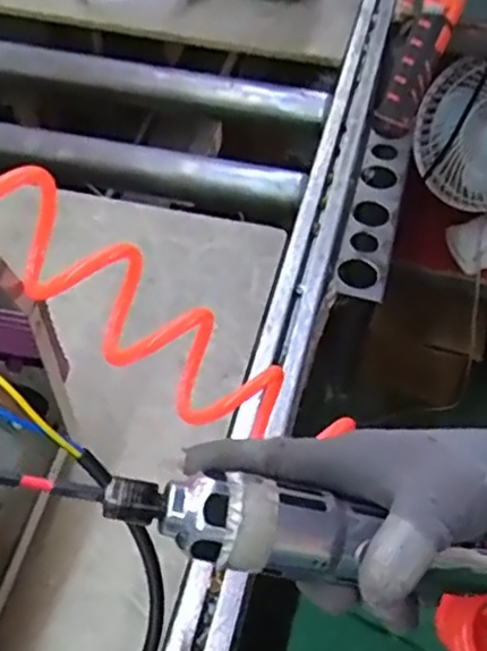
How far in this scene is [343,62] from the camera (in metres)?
0.896

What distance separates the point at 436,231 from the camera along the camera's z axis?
119.7cm

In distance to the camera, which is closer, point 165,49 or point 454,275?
point 165,49

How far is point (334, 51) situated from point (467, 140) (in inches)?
9.83

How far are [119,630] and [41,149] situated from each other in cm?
53.9

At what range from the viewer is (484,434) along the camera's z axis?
33.4cm

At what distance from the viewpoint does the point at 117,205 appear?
0.730 metres

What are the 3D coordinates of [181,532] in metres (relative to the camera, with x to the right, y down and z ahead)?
(-0.026, 0.087, 0.296)

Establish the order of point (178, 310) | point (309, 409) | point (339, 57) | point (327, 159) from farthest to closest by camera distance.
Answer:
1. point (309, 409)
2. point (339, 57)
3. point (327, 159)
4. point (178, 310)

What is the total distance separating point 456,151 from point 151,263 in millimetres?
580

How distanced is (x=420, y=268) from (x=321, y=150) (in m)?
0.440

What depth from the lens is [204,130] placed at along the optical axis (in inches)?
44.41

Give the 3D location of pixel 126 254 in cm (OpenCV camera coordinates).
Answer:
(-6.7, -4.0, 42.4)

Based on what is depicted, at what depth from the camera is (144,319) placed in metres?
0.647

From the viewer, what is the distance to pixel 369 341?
134.0 centimetres

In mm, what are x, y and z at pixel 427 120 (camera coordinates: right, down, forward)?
(265, -290, 1064)

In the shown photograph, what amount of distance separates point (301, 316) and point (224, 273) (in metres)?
0.081

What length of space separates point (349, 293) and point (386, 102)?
279mm

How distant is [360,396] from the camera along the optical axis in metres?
1.414

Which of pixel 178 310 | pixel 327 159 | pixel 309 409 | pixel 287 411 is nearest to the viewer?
pixel 287 411

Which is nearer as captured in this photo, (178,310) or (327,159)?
(178,310)

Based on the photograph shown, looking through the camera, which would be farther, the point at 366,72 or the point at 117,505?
the point at 366,72

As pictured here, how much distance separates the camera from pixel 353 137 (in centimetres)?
81.9
